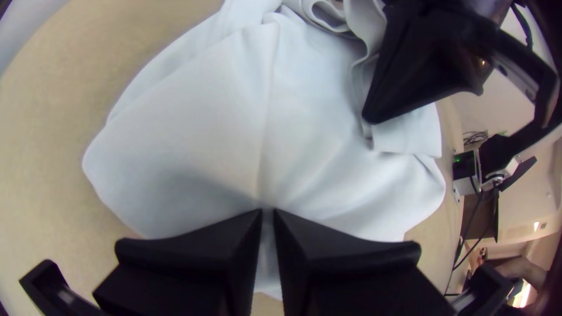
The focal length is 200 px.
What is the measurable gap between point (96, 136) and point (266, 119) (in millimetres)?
112

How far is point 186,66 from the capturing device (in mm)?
105

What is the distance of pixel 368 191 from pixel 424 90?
0.073 m

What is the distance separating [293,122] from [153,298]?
0.108m

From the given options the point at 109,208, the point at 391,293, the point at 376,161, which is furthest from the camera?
the point at 376,161

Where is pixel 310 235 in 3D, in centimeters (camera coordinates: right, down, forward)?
(1.4, 2.3, 6.0)

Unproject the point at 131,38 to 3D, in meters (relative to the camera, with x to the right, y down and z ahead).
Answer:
(-0.113, -0.103, 0.116)

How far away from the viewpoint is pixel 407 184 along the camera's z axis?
4.95 inches

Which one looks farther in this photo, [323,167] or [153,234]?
[323,167]

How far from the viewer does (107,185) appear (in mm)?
88

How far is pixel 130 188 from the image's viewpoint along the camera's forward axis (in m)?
0.092

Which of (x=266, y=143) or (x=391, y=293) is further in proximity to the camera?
(x=266, y=143)

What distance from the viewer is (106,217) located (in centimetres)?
9.0

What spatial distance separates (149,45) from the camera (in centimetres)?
12.1

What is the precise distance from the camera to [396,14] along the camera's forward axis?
0.075 m

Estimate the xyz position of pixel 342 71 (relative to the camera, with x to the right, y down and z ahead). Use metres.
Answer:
(0.058, -0.069, 0.135)

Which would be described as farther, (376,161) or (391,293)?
(376,161)

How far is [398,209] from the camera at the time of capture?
0.395ft

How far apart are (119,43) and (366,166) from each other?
0.212m

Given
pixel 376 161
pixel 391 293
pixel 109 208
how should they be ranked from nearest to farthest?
pixel 391 293, pixel 109 208, pixel 376 161

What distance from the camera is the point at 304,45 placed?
0.129 meters

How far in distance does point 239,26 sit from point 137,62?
0.080 meters

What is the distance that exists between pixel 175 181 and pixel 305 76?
10.4cm
